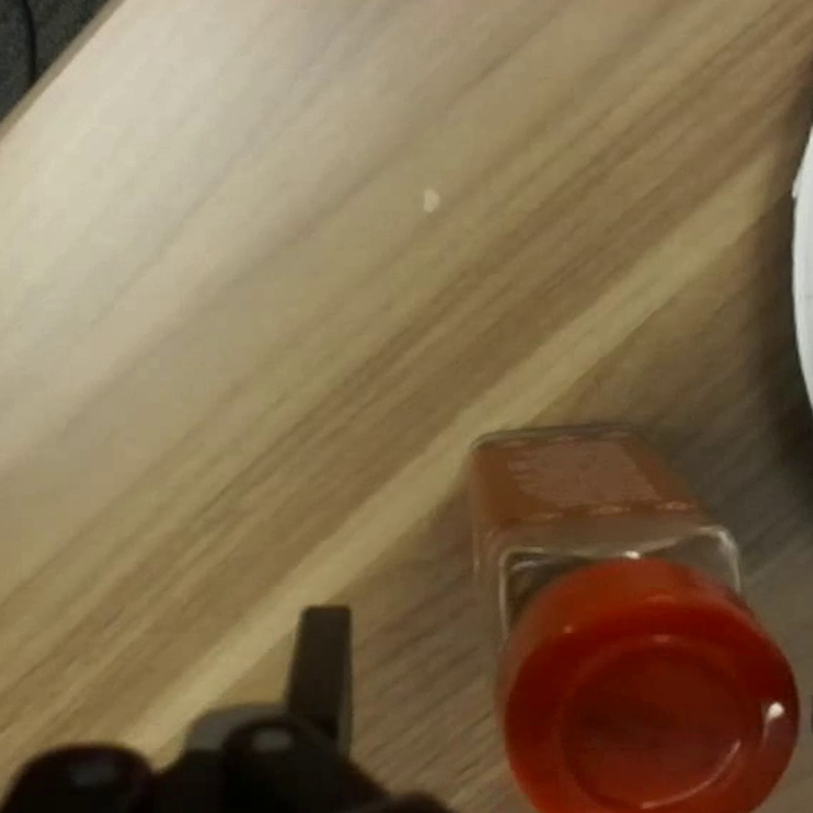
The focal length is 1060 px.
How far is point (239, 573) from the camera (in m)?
0.26
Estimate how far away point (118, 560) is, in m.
0.26
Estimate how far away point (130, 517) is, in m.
0.26
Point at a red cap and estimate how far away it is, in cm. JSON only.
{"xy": [649, 698], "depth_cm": 15.2}
